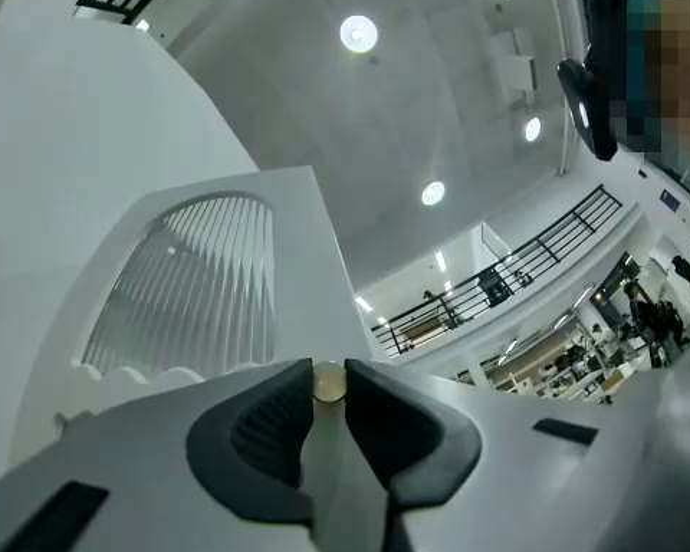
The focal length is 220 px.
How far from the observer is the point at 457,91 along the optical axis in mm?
3464

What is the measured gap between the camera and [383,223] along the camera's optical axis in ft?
18.63

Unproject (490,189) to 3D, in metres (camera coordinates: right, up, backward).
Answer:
(4.324, 2.448, -5.457)

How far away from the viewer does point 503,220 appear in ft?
18.14

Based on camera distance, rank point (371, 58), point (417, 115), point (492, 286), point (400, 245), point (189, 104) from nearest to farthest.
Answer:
point (189, 104) < point (371, 58) < point (417, 115) < point (492, 286) < point (400, 245)

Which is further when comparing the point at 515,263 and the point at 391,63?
the point at 515,263

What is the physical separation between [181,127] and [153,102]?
8.34 inches

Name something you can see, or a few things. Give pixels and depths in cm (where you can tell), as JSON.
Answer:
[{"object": "cabinet door", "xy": [196, 286]}, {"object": "small round knob", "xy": [329, 383], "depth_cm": 10.8}]

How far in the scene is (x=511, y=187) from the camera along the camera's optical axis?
5.45 meters

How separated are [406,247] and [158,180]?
598.7 cm

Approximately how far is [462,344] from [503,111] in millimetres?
5611

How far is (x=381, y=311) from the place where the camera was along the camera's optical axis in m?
6.31

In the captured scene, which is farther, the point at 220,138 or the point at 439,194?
the point at 439,194

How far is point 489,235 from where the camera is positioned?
18.608 feet

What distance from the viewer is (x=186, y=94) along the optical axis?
1.00 meters

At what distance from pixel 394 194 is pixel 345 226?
58.02 inches

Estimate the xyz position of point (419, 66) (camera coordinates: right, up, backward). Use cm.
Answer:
(153.4, 399.6, -302.4)

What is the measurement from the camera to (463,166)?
485.0 cm
